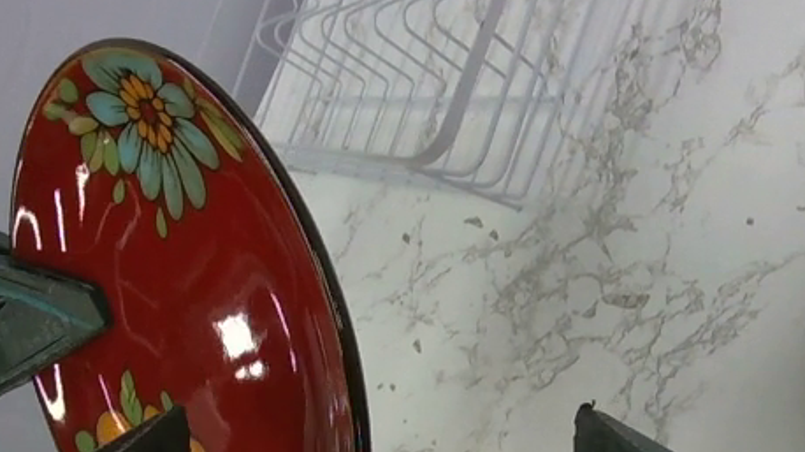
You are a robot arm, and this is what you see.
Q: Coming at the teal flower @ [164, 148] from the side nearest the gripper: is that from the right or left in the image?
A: Right.
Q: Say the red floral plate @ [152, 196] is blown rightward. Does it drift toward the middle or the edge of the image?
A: The middle.
